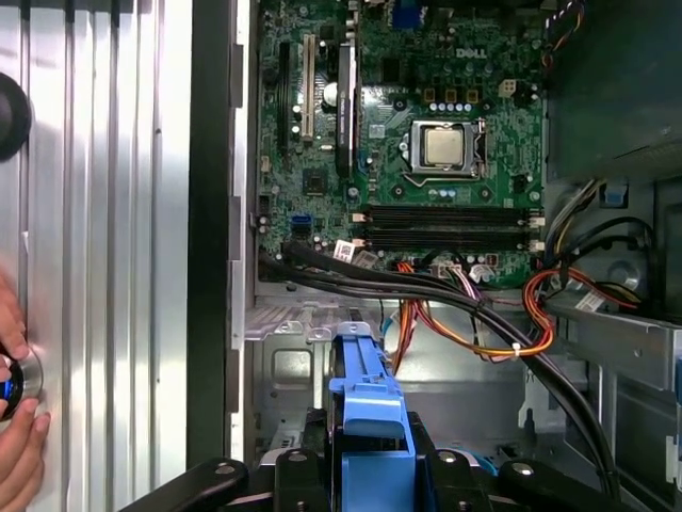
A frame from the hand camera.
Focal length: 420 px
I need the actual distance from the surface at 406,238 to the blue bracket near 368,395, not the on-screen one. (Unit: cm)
24.0 centimeters.
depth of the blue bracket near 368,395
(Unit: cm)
12.6 centimeters.
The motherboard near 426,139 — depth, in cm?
35.6 centimeters.
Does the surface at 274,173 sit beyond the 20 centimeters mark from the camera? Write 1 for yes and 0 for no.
1
